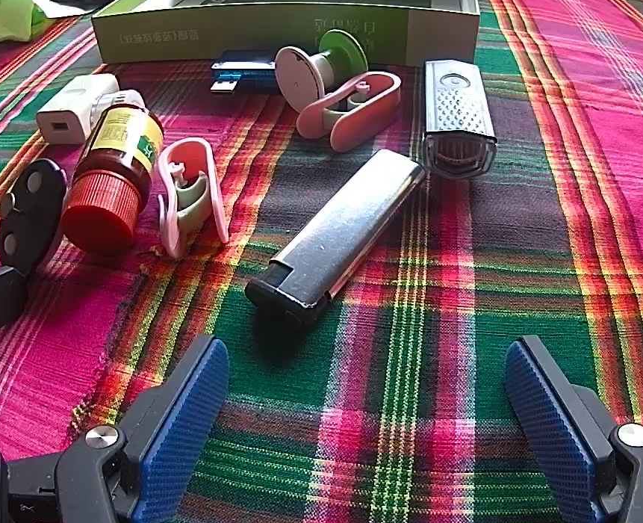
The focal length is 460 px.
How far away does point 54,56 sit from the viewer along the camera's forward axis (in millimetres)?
303

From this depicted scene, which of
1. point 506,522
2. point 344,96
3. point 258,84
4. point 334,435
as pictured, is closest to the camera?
point 506,522

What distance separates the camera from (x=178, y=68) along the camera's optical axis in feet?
0.824

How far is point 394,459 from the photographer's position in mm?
105

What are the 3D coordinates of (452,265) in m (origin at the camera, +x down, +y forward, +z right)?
(0.002, 0.142, 0.042)

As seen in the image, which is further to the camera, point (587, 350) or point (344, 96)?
point (344, 96)

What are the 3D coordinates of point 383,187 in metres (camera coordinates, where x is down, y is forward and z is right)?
(-0.026, 0.157, 0.021)

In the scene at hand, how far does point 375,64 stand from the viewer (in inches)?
9.21

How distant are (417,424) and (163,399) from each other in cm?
6.3

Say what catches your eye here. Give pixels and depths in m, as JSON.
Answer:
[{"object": "blue card reader", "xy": [240, 72], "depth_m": 0.213}, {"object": "red-capped bottle", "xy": [116, 172], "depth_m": 0.149}, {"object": "white charger", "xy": [75, 113], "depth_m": 0.193}, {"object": "green-white spool", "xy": [322, 64], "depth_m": 0.192}, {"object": "open green box", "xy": [292, 23], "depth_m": 0.224}, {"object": "black disc", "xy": [30, 210], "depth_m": 0.147}]

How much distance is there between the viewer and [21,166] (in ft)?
0.659

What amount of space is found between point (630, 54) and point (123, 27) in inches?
13.69

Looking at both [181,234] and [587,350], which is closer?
[587,350]

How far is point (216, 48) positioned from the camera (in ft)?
0.804

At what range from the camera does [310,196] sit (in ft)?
0.552

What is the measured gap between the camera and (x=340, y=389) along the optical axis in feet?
0.391

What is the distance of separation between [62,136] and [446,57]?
0.208 meters

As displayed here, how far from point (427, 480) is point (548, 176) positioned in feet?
0.424
